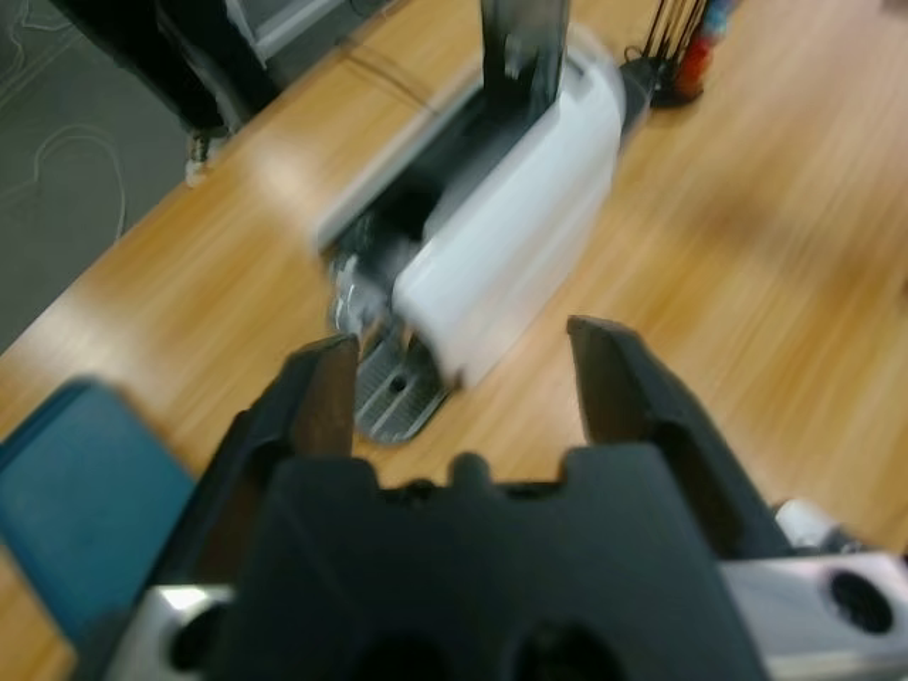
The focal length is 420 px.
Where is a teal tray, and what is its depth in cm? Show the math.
Pixel: (78, 490)
Opposite edges: (18, 565), (159, 439)
Size in pixels = √((159 − 18)² + (565 − 439)²) = 189 px
True size ≈ 16.6 cm
Depth = focal length × true size / size in pixels = 420 × 16.6 / 189 = 36.9 cm
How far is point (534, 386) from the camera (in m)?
0.40
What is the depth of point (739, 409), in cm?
38.7
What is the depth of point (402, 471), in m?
0.38
